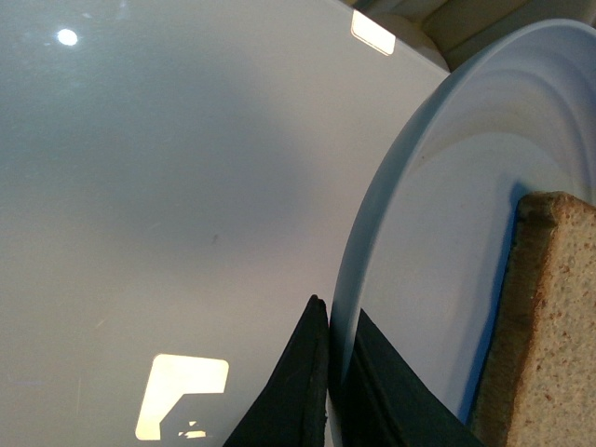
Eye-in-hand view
Give me the depth of the point at (265, 185).
=> around 408 millimetres
Give me the direct distance from the point at (564, 46) to the point at (265, 185).
=> around 306 millimetres
Say the depth of the point at (30, 45).
=> around 308 millimetres
From the point at (30, 45), how far is the point at (77, 73)?
=> around 38 millimetres
Give me the range from the camera to the point at (564, 46).
=> around 131 millimetres
